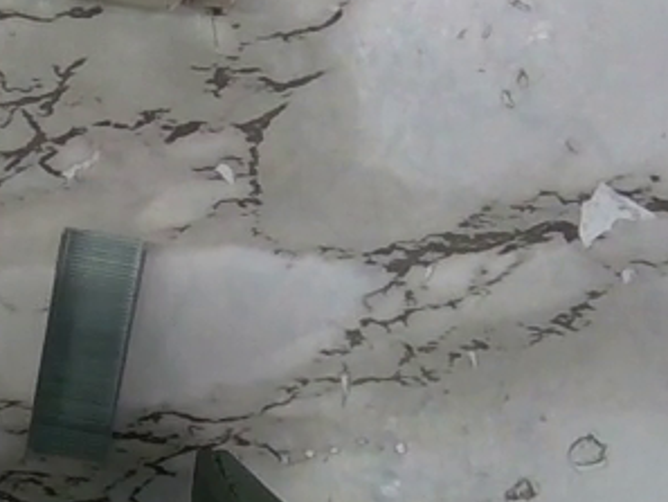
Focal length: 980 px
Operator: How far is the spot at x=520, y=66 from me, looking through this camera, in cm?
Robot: 15.2cm, roughly.
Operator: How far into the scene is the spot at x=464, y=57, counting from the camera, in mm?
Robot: 150mm, roughly.
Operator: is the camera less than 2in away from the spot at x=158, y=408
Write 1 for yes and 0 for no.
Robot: 0
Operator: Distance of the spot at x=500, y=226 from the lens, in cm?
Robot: 15.6cm.
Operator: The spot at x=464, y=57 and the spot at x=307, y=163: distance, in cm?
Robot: 2.6cm or so.
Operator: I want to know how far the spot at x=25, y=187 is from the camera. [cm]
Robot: Maybe 14.1cm.
